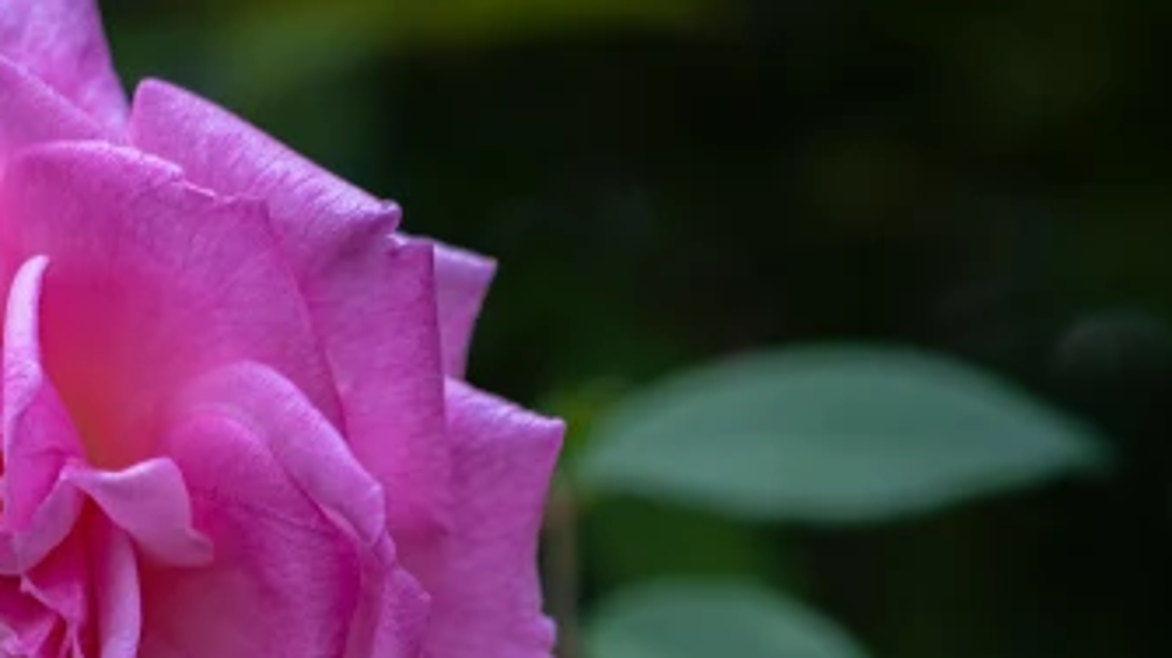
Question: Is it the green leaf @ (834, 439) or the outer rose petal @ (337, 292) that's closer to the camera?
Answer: The outer rose petal.

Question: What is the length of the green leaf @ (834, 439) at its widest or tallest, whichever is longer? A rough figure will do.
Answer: 4 cm.

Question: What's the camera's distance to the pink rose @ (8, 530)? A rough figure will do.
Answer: 27 cm.

